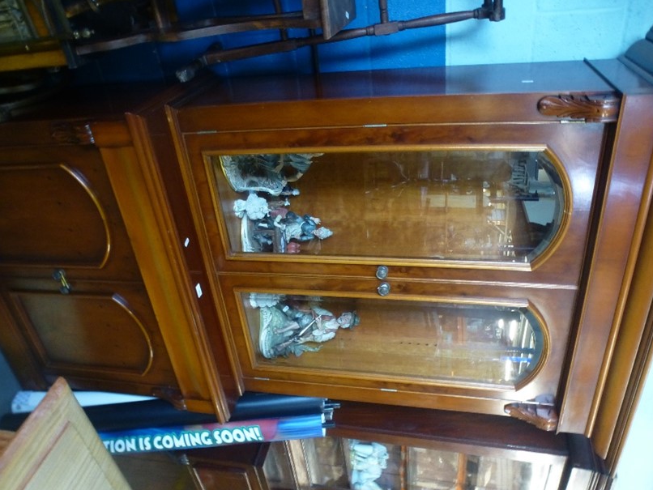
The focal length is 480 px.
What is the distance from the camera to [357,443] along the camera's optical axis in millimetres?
1251

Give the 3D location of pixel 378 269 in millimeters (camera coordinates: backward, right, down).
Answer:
(-914, 100, 47)

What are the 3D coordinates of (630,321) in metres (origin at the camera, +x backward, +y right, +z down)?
(-0.80, 0.51, 0.13)

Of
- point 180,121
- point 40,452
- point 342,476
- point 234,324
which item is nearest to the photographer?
point 40,452

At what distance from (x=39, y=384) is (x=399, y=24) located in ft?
4.05

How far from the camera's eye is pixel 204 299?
1011 mm

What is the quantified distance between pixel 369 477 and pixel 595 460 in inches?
22.7

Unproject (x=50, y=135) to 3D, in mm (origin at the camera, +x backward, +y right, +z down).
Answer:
(-879, -511, -202)

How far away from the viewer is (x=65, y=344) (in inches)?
45.8

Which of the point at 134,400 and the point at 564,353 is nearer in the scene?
the point at 564,353

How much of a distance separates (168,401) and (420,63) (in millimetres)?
972

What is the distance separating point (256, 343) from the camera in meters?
1.11

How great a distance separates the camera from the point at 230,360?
1.10 meters

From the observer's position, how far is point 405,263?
2.96 ft

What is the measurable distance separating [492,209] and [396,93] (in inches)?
13.7

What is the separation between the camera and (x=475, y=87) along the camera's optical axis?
2.54ft

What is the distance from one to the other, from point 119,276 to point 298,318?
41 centimetres

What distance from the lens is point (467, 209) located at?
1.00 metres

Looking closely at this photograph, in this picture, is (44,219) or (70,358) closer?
(44,219)

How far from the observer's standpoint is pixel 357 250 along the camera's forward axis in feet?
3.18

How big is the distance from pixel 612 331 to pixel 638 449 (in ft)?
2.91

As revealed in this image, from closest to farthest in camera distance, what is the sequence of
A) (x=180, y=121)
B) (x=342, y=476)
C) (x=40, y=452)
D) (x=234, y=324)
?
(x=40, y=452)
(x=180, y=121)
(x=234, y=324)
(x=342, y=476)

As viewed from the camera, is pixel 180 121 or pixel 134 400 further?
pixel 134 400
